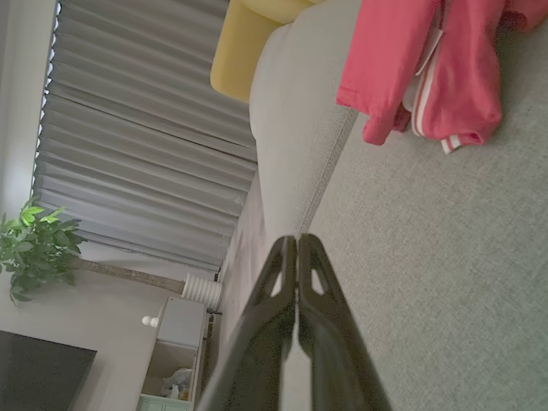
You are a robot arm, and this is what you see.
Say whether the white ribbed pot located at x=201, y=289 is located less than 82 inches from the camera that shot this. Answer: no
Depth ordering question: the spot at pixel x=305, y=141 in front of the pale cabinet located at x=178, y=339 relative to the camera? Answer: yes
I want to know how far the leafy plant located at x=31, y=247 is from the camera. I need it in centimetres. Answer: 299.7 centimetres
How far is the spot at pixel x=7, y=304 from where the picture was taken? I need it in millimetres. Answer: 2973 millimetres
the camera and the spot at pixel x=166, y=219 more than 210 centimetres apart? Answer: yes
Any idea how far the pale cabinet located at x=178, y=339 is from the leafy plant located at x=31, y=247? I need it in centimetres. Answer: 136.2 centimetres
